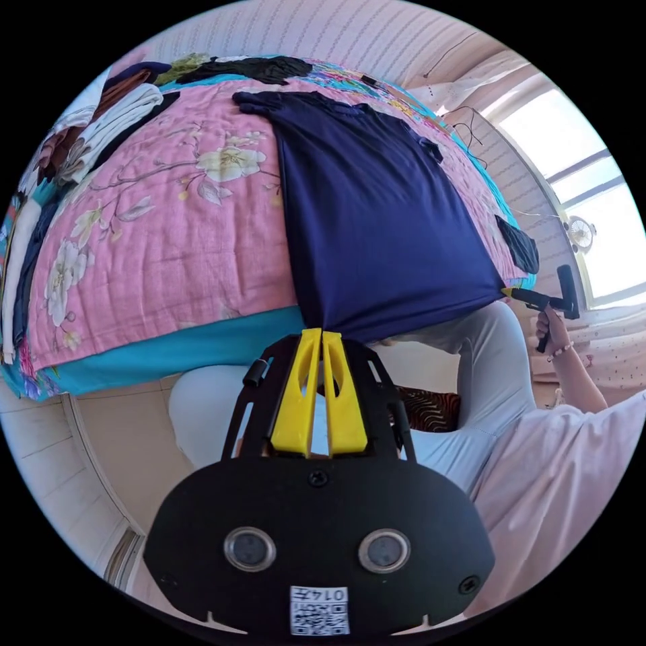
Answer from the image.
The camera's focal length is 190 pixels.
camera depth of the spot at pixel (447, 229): 327 millimetres
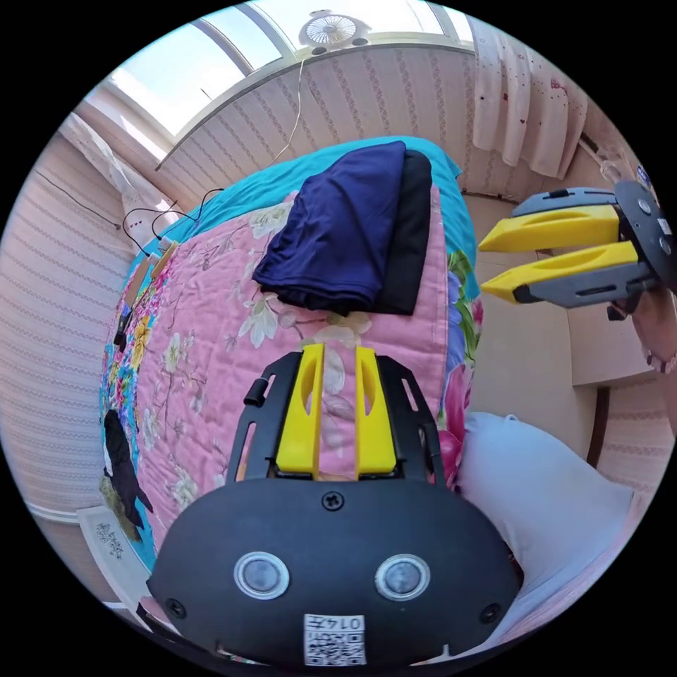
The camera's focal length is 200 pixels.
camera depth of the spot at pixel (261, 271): 359 millimetres
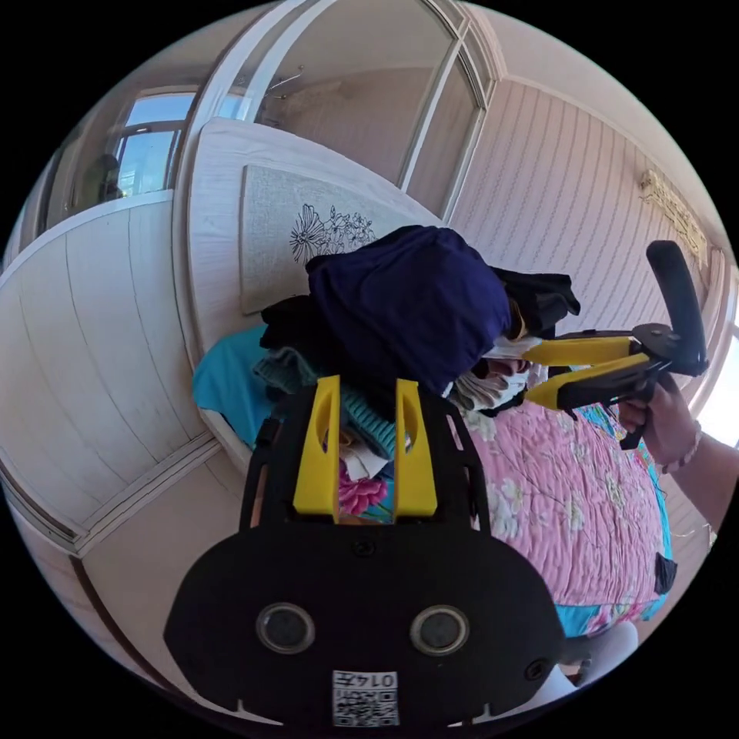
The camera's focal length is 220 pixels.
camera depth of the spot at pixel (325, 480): 68 millimetres
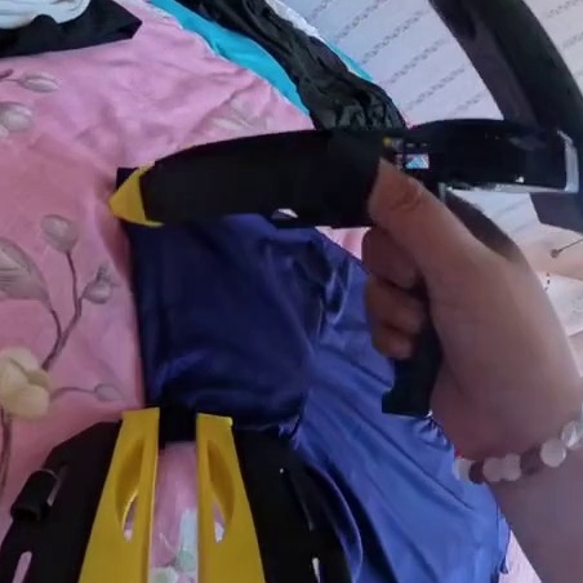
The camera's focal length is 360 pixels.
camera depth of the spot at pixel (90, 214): 184 millimetres
